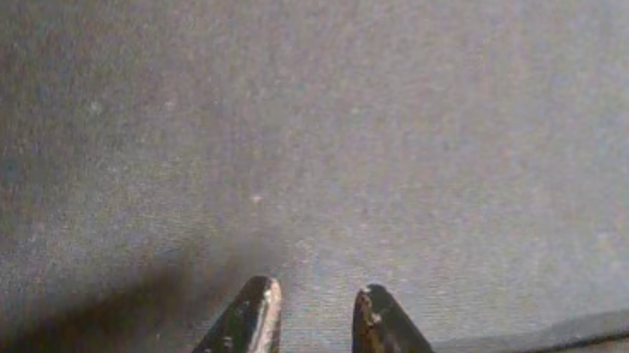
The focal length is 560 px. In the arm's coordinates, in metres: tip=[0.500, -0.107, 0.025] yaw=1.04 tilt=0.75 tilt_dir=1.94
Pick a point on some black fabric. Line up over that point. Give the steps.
Black fabric: at (427, 48)
Spot straight below the gripper: (246, 276)
Error right in the picture ≈ 0.051 m
Error up in the picture ≈ 0.055 m
Picture right, in the arm's axes = (cos(yaw), sin(yaw)) = (cos(1.04), sin(1.04)) = (0.506, 0.862)
Picture up, in the arm's axes = (-sin(yaw), cos(yaw)) = (-0.862, 0.506)
Move = error right × picture right + error up × picture up = 0.051 × (0.506, 0.862) + 0.055 × (-0.862, 0.506) = (-0.022, 0.072) m
Target = tip + move = (0.500, -0.107) + (-0.022, 0.072) = (0.478, -0.035) m
Distance to move = √((-0.022)² + 0.072²) = 0.075 m
Lined up to begin with (within 0.02 m)? 0.075 ≥ 0.02, so no
